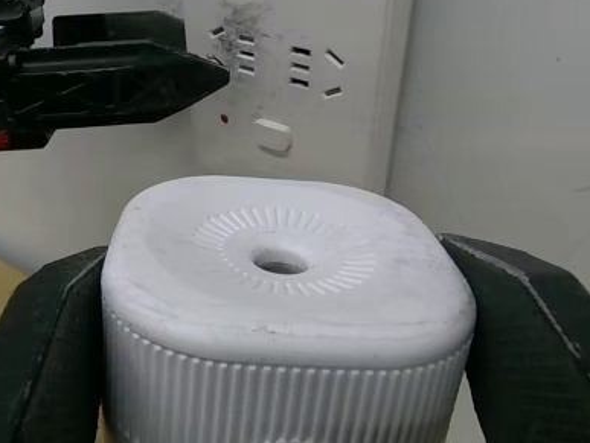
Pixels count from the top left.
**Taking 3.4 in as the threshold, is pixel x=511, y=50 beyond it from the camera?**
Yes.

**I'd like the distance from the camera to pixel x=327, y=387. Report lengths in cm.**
7 cm.

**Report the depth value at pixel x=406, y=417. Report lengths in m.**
0.08 m.

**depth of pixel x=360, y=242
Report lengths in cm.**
10 cm.

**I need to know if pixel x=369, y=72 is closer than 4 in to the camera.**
No.

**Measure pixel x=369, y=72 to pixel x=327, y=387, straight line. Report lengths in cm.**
16 cm.

